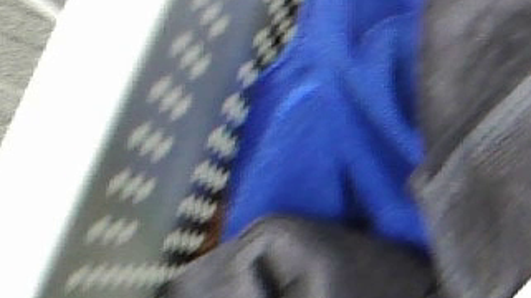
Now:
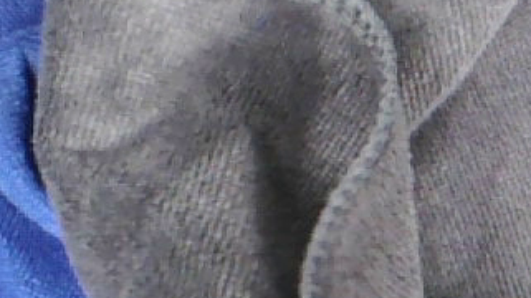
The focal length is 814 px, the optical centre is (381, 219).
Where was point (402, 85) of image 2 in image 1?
out of view
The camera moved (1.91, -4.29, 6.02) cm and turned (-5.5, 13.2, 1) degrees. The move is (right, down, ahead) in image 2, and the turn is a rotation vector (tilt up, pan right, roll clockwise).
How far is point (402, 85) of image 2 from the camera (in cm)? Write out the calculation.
Same point in image 1: out of view, so can't triangulate
Depth by eye ≈ 15.9 cm
